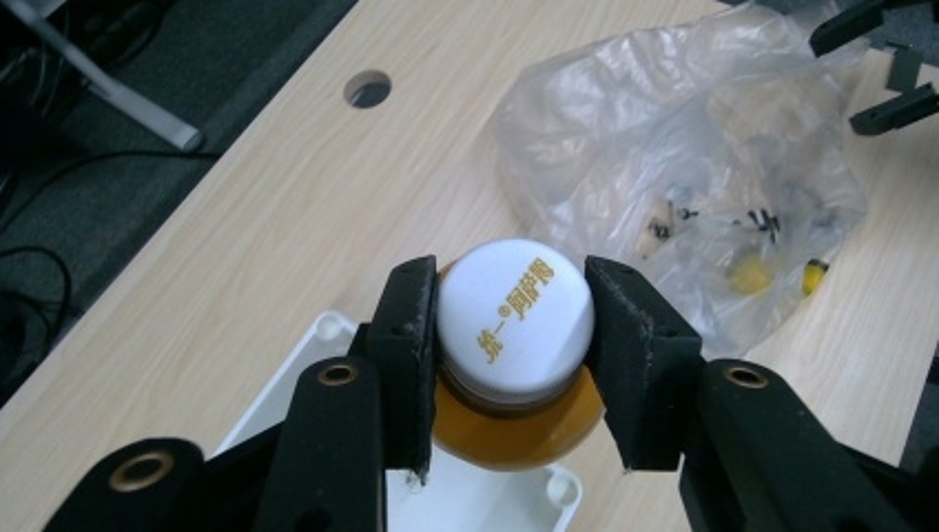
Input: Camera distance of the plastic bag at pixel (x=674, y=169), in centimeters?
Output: 35.6 cm from the camera.
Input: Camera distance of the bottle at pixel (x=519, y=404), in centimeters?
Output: 9.1 cm from the camera.
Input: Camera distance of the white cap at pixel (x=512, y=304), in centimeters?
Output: 8.9 cm from the camera.
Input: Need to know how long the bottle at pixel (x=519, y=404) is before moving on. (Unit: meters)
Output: My estimate is 0.047 m.
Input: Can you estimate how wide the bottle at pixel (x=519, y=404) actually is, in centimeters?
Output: I'd put it at 2.5 cm.
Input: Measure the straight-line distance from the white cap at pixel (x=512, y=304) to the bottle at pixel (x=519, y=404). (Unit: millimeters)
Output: It's about 19 mm.
